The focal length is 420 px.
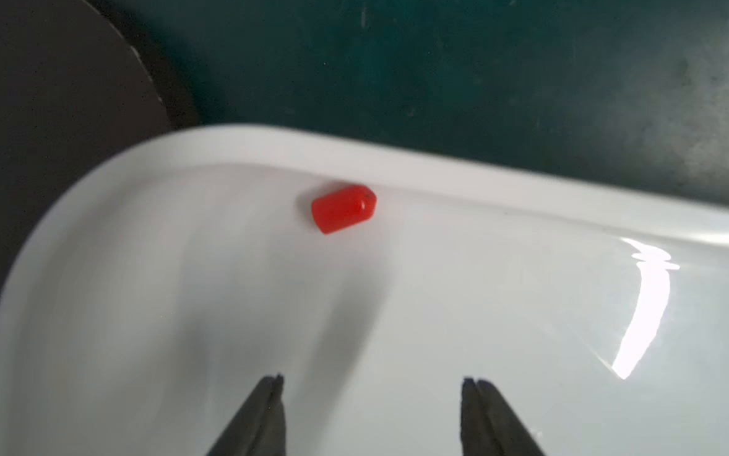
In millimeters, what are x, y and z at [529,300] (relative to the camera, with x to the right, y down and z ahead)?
(50, 20, 128)

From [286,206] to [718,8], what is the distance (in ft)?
0.441

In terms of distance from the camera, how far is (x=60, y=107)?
0.376ft

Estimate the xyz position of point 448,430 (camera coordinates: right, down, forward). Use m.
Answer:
(0.027, 0.060, 0.142)

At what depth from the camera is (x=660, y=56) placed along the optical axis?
110mm

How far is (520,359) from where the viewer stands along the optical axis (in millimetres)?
133

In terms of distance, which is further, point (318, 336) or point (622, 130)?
point (318, 336)

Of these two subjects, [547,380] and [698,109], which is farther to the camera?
[547,380]

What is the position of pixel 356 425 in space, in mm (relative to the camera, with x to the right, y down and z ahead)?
(-2, 59, 145)

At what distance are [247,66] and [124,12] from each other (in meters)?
0.041

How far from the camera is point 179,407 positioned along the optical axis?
144 millimetres

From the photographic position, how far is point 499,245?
0.412 feet

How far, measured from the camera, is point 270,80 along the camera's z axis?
12.2cm

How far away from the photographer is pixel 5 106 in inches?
4.57

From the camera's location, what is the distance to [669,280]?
0.401 ft

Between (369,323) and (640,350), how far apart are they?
0.082m

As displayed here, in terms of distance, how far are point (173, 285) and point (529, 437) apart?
0.330ft

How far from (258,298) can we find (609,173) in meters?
0.113

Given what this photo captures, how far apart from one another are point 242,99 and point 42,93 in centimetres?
5.3

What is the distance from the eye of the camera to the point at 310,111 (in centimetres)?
12.3

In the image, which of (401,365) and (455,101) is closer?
(455,101)
